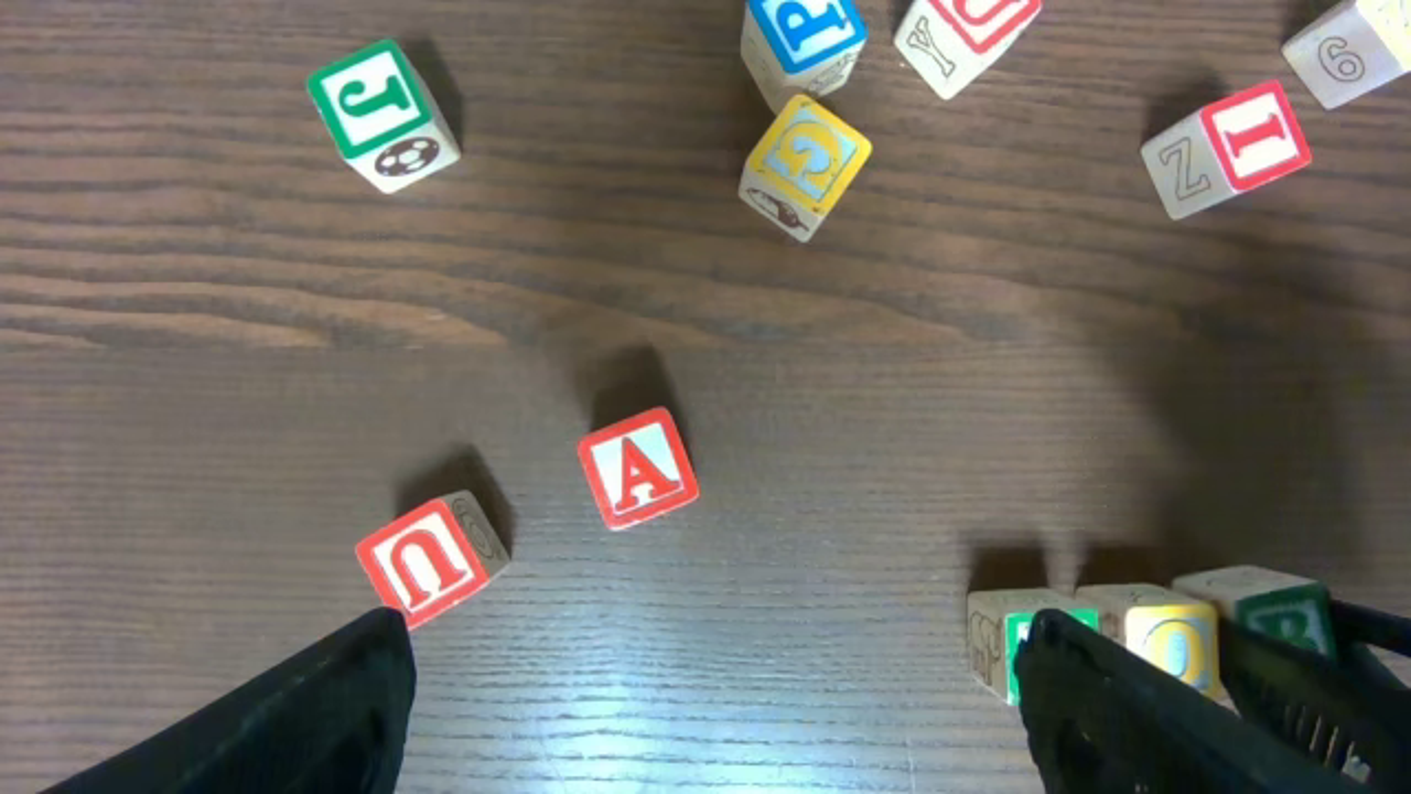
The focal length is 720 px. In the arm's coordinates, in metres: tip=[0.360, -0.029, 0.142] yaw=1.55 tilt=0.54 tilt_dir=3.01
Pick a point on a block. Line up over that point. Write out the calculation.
Block: at (384, 122)
Going straight down, the gripper lands at: (678, 530)
Error right in the image ≈ -0.092 m
Error up in the image ≈ 0.126 m
Image right, in the arm's axes = (cos(yaw), sin(yaw)) = (cos(1.55), sin(1.55)) = (0.021, 1.000)
Image up, in the arm's axes = (-sin(yaw), cos(yaw)) = (-1.000, 0.021)
Move = error right × image right + error up × image up = -0.092 × (0.021, 1.000) + 0.126 × (-1.000, 0.021) = (-0.128, -0.089) m
Goal = tip + move = (0.360, -0.029) + (-0.128, -0.089) = (0.232, -0.118) m
Length of the move = √((-0.128)² + (-0.089)²) = 0.156 m
Lined up already (within 0.02 m)? 0.156 ≥ 0.02, so no
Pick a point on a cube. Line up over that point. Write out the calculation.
Cube: at (1002, 609)
Going straight down, the gripper lands at: (678, 530)
Error right in the image ≈ 0.102 m
Error up in the image ≈ -0.023 m
Image right, in the arm's axes = (cos(yaw), sin(yaw)) = (cos(1.55), sin(1.55)) = (0.021, 1.000)
Image up, in the arm's axes = (-sin(yaw), cos(yaw)) = (-1.000, 0.021)
Move = error right × image right + error up × image up = 0.102 × (0.021, 1.000) + (-0.023) × (-1.000, 0.021) = (0.025, 0.102) m
Goal = tip + move = (0.360, -0.029) + (0.025, 0.102) = (0.385, 0.073) m
Length of the move = √(0.025² + 0.102²) = 0.105 m
Lined up already (within 0.02 m)? 0.105 ≥ 0.02, so no
